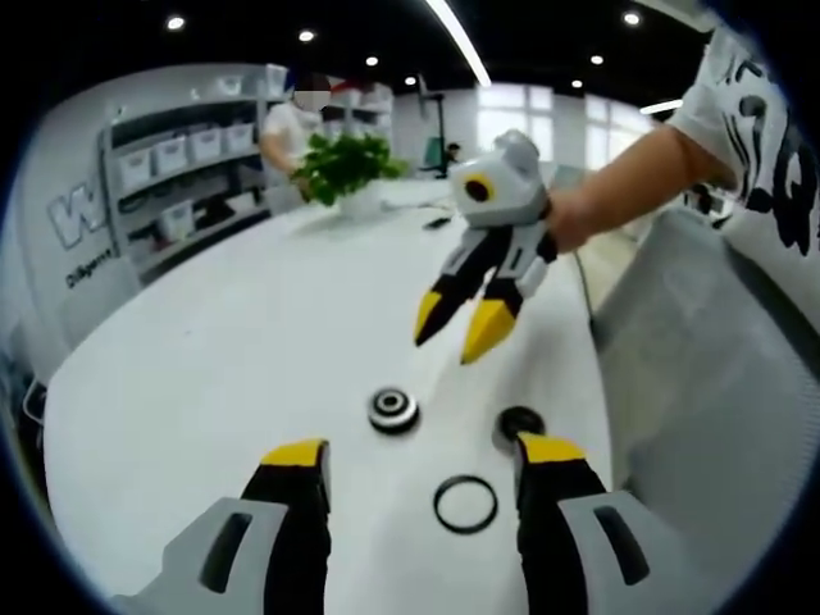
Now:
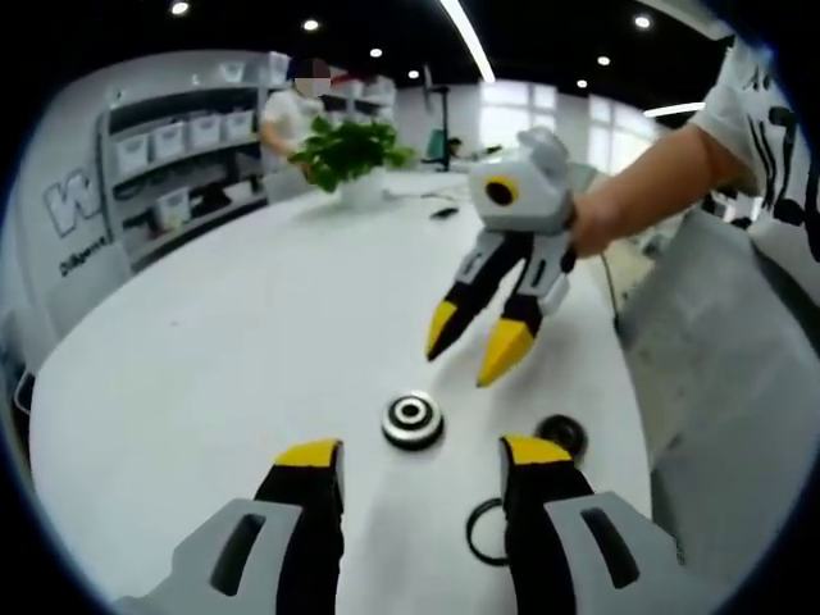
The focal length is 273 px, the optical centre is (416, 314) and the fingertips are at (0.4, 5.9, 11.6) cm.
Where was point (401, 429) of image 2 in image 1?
[384, 416]
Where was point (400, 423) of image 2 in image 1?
[382, 411]
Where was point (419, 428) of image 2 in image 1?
[399, 414]
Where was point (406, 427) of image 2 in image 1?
[388, 414]
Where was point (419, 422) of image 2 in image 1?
[399, 409]
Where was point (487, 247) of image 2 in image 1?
[471, 243]
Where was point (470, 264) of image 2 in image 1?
[455, 258]
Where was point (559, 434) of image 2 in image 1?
[518, 423]
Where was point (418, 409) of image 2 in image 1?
[397, 400]
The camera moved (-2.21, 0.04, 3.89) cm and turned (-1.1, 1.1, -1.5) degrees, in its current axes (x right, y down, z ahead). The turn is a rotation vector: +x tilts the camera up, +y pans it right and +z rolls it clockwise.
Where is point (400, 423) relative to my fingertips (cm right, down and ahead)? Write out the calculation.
Same point in image 1: (382, 411)
Lens distortion: small
With the camera's turn undone = (382, 411) rotated by (1.1, -1.1, 1.5) degrees = (374, 404)
Disparity in x = 374 − 400 = -26 px
Pixels from centre = 374 − 416 = -42 px
Depth = (focal length × move right − pixels from centre × move ahead) ÷ disparity = (273 × (-2.21) − (-42) × 3.89) ÷ (-26) = (-603.33 − (-163.38)) ÷ (-26) = -439.95 ÷ (-26) = 16.9 cm
Right of the camera ≈ -1.0 cm
Down from the camera ≈ 7.2 cm
From the fingertips = (right, down, depth) − fingertips = (-1.0, 7.2, 16.9) − (0.4, 5.9, 11.6) = (-1.4, 1.3, 5.3) cm
Between the fingers? no
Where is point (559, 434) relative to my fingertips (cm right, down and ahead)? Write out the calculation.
Same point in image 1: (518, 423)
Lens distortion: too large to triangulate
Estimated depth ≈ 15.1 cm
Right of the camera ≈ 9.5 cm
Down from the camera ≈ 8.0 cm
From the fingertips = (right, down, depth) − fingertips = (9.5, 8.0, 15.1) − (0.4, 5.9, 11.6) = (9.1, 2.1, 3.5) cm
Between the fingers? no
